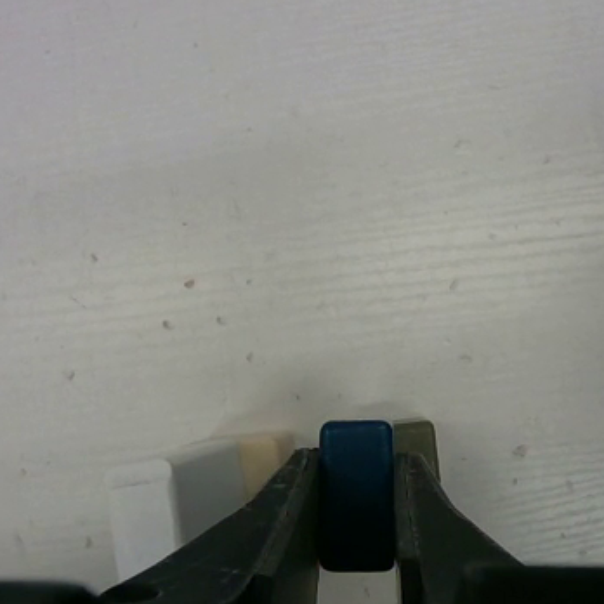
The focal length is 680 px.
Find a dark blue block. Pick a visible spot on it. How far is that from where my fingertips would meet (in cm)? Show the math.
Where the fingertips would meet: pixel (352, 502), depth ~ 14.8 cm
Dark blue block: pixel (356, 446), depth ~ 14.2 cm
Ahead = object depth - fingertip depth = 14.2 - 14.8 = -0.6 cm
Right of the fingertips ~ 0.1 cm
Down from the fingertips ~ -1.3 cm
Distance = sqrt(ahead**2 + right**2 + down**2) = sqrt((-0.6)**2 + 0.1**2 + (-1.3)**2) = 1.4 cm
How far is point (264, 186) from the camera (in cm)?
22.6
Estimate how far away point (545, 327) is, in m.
0.23
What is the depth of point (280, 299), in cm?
22.5
